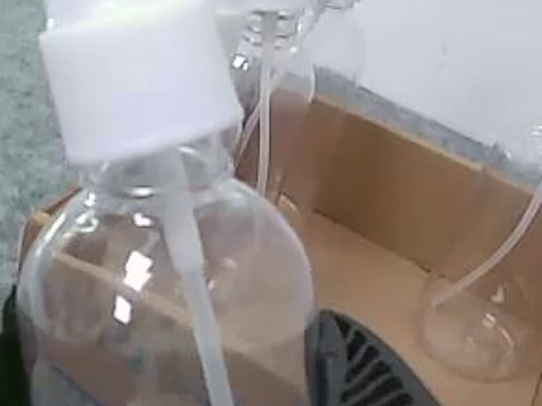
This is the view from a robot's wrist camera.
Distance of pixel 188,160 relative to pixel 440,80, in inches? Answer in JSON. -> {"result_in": 18.0}
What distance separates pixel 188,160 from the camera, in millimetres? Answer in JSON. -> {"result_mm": 110}
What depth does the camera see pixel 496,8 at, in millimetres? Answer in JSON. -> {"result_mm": 511}
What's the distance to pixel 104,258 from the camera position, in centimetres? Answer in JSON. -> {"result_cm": 11.4}
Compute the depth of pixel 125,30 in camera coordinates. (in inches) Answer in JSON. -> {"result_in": 3.8}
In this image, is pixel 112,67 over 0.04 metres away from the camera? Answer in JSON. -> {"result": true}
